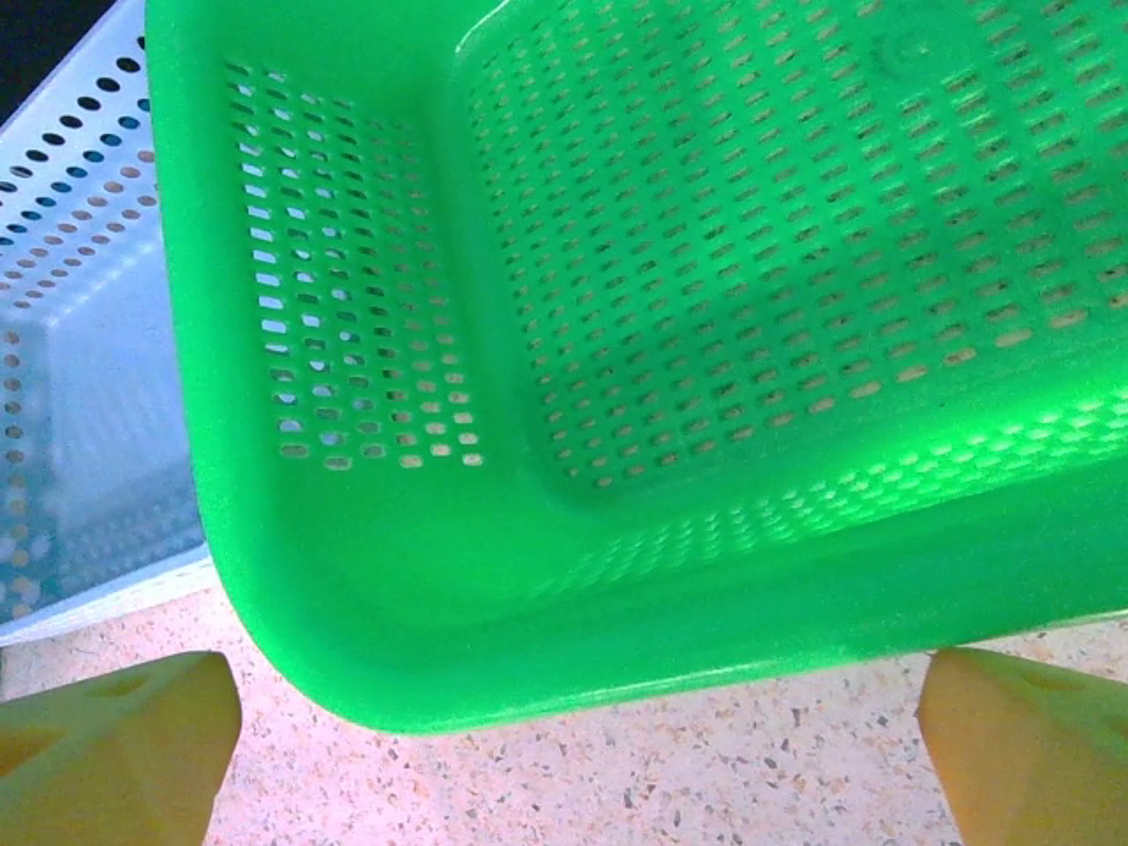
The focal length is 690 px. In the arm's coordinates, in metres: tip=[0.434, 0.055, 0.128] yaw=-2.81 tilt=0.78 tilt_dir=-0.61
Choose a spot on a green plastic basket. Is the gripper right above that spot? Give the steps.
Green plastic basket: pixel (644, 348)
Where the gripper would land: (644, 660)
Gap right in the image ~ -0.038 m
Gap up in the image ~ 0.078 m
Image right, in the arm's axes = (cos(yaw), sin(yaw)) = (cos(-2.81), sin(-2.81)) = (-0.946, -0.326)
Image up, in the arm's axes = (-sin(yaw), cos(yaw)) = (0.326, -0.946)
Move = gap right * image right + gap up * image up = -0.038 * (-0.946, -0.326) + 0.078 * (0.326, -0.946) = (0.061, -0.061) m
New position = tip + move = (0.434, 0.055) + (0.061, -0.061) = (0.495, -0.006) m
Length of the move = sqrt(0.061**2 + (-0.061)**2) = 0.086 m
Lined up (within 0.02 m)? 0.086 >= 0.02, so no
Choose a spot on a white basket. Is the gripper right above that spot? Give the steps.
White basket: pixel (99, 519)
Where the gripper would land: (644, 660)
Gap right in the image ~ -0.367 m
Gap up in the image ~ 0.030 m
Image right, in the arm's axes = (cos(yaw), sin(yaw)) = (cos(-2.81), sin(-2.81)) = (-0.946, -0.326)
Image up, in the arm's axes = (-sin(yaw), cos(yaw)) = (0.326, -0.946)
Move = gap right * image right + gap up * image up = -0.367 * (-0.946, -0.326) + 0.030 * (0.326, -0.946) = (0.357, 0.091) m
New position = tip + move = (0.434, 0.055) + (0.357, 0.091) = (0.791, 0.146) m
Length of the move = sqrt(0.357**2 + 0.091**2) = 0.368 m
Lined up (within 0.02 m)? 0.368 >= 0.02, so no
